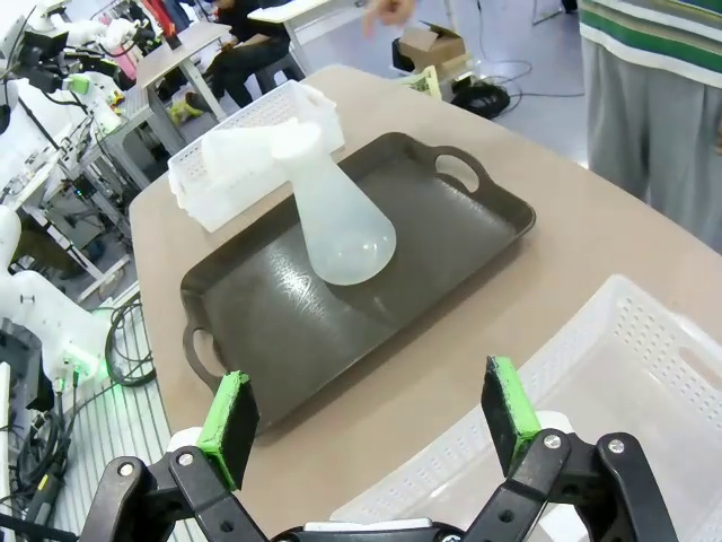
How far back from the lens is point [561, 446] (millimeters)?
84 mm
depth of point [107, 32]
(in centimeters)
165.3 cm
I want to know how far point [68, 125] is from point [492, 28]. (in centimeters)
320.1 cm
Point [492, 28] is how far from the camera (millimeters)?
2668 mm
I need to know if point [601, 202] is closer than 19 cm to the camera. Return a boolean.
false
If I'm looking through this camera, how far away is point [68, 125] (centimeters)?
210.6 cm
